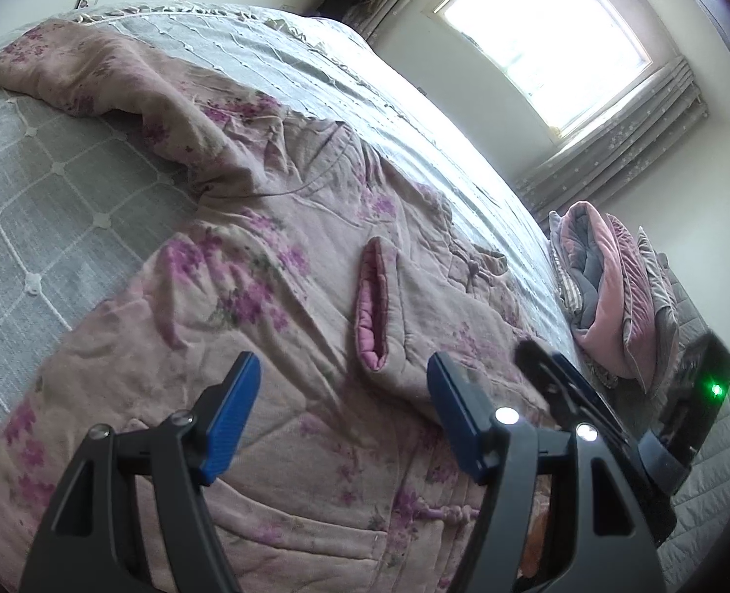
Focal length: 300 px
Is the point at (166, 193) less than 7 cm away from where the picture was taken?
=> no
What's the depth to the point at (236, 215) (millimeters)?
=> approximately 178 mm
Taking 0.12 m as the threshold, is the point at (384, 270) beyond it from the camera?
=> yes
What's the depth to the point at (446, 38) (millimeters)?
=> approximately 1637 mm
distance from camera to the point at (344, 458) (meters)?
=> approximately 0.155 m
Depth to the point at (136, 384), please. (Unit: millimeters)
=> approximately 96 mm
